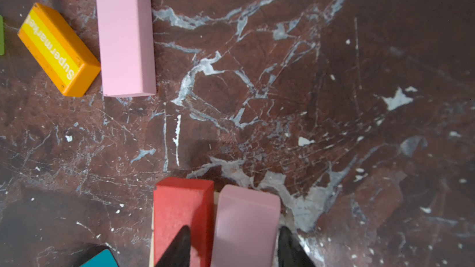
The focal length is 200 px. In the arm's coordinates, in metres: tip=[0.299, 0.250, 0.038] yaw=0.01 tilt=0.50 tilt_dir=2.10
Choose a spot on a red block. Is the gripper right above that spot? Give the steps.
Red block: at (182, 206)
Going straight down, the gripper lands at: (231, 233)
Offset right in the picture: about -0.025 m
Offset up in the picture: about 0.011 m
Picture right, in the arm's axes = (cos(yaw), sin(yaw)) = (cos(0.01), sin(0.01)) = (1.000, 0.010)
Picture up, in the arm's axes = (-sin(yaw), cos(yaw)) = (-0.010, 1.000)
Move = offset right * picture right + offset up * picture up = -0.025 * (1.000, 0.010) + 0.011 * (-0.010, 1.000) = (-0.025, 0.011) m
Target = tip + move = (0.299, 0.250) + (-0.025, 0.011) = (0.274, 0.261) m
Distance to move = sqrt((-0.025)^2 + 0.011^2) = 0.027 m
Lined up (within 0.02 m)? 0.027 >= 0.02, so no
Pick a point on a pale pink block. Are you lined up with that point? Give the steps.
Pale pink block: at (247, 219)
Going straight down, the gripper lands at: (231, 233)
Offset right in the picture: about 0.008 m
Offset up in the picture: about 0.007 m
Picture right, in the arm's axes = (cos(yaw), sin(yaw)) = (cos(0.01), sin(0.01)) = (1.000, 0.010)
Picture up, in the arm's axes = (-sin(yaw), cos(yaw)) = (-0.010, 1.000)
Move = offset right * picture right + offset up * picture up = 0.008 * (1.000, 0.010) + 0.007 * (-0.010, 1.000) = (0.008, 0.007) m
Target = tip + move = (0.299, 0.250) + (0.008, 0.007) = (0.307, 0.257) m
Distance to move = sqrt(0.008^2 + 0.007^2) = 0.011 m
Lined up (within 0.02 m)? 0.011 < 0.02, so yes
